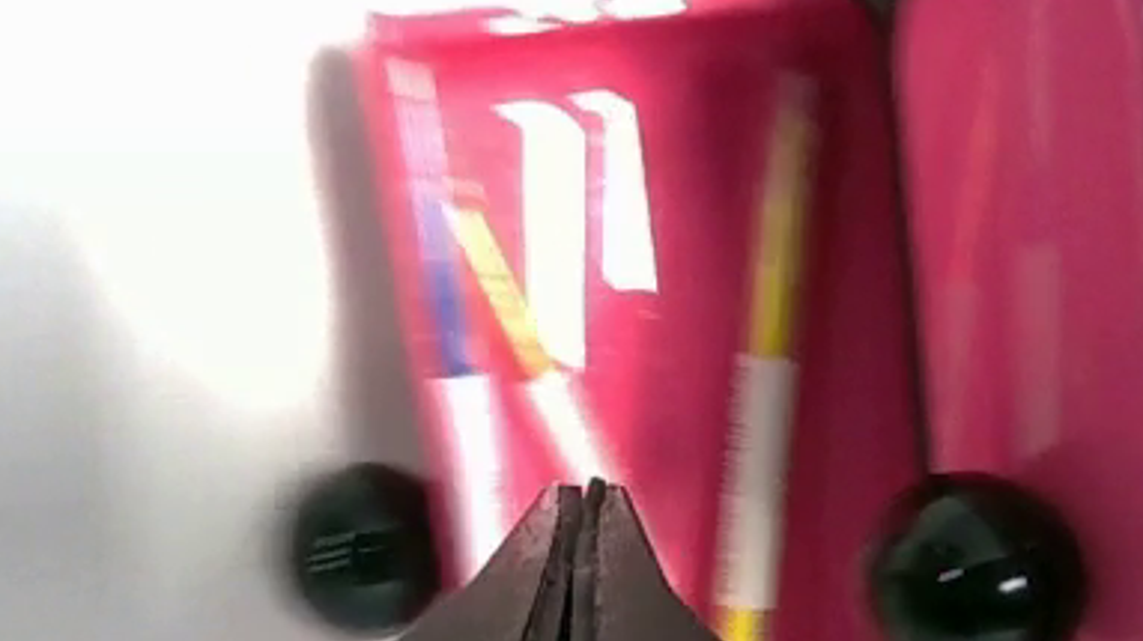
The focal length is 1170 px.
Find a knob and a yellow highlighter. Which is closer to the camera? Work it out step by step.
Knob: at (974, 561), depth ~ 15.2 cm
Yellow highlighter: at (768, 374), depth ~ 21.9 cm
Depths: 15.2 < 21.9
Closer to the camera: knob
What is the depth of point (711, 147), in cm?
22.0
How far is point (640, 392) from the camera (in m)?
0.23
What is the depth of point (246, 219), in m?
0.21
